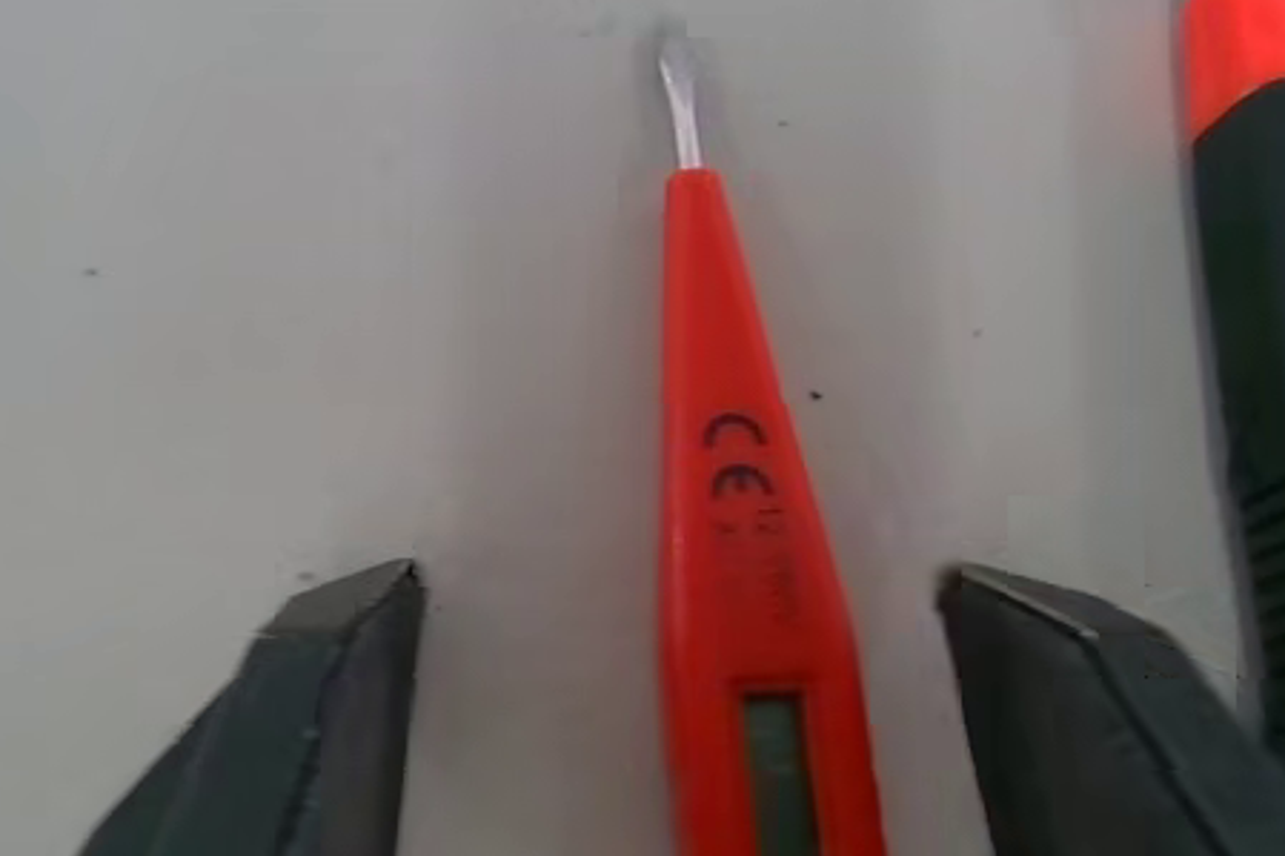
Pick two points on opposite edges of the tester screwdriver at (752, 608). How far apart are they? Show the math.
Actual size: about 1.5 cm
Edge pixels: (662, 619), (841, 598)
Size in the image = sqrt((841 - 662)^2 + (619 - 598)^2) = 180 px
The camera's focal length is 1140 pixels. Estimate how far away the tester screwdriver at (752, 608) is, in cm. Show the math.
Distance from the camera = focal length * actual size / size in the image = 1140 * 1.5 / 180 = 9.5 cm
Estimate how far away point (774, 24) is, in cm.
11.9
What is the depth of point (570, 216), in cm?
11.1
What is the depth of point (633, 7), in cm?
11.8
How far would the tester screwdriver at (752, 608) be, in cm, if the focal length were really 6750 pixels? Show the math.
Distance from the camera = focal length * actual size / size in the image = 6750 * 1.5 / 180 = 56.2 cm
